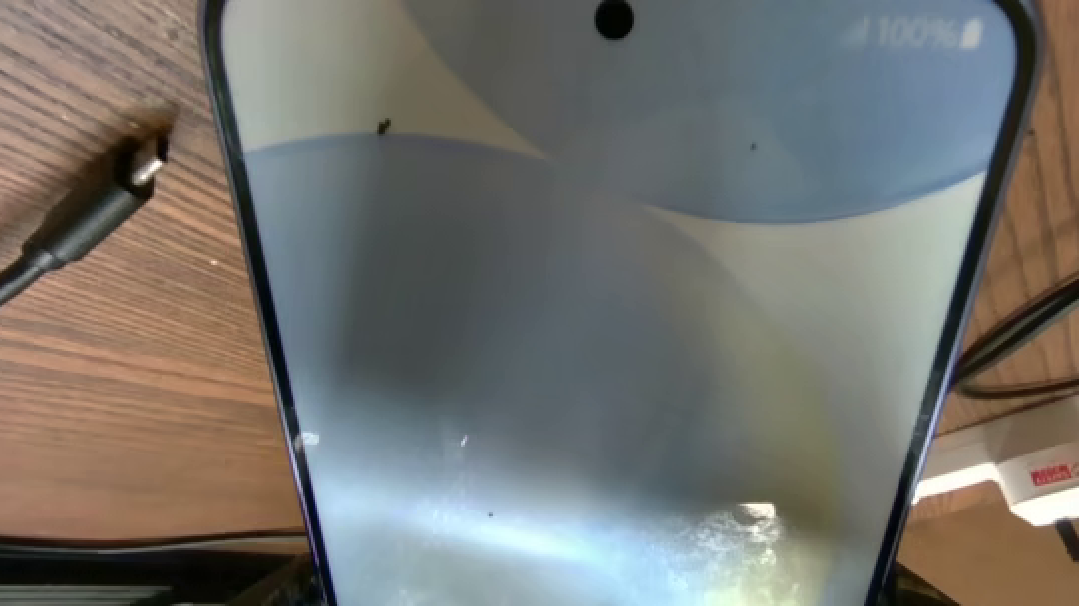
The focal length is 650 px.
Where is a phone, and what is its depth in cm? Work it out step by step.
Location: (619, 212)
Endpoints: (270, 358), (952, 358)
Span in pixels = 952 − 270 = 682 px
Actual span ≈ 7.5 cm
Depth = focal length × actual span / span in pixels = 650 × 7.5 / 682 = 7.1 cm
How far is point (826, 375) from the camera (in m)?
0.071
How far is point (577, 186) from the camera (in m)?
0.064
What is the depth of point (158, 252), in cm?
13.7
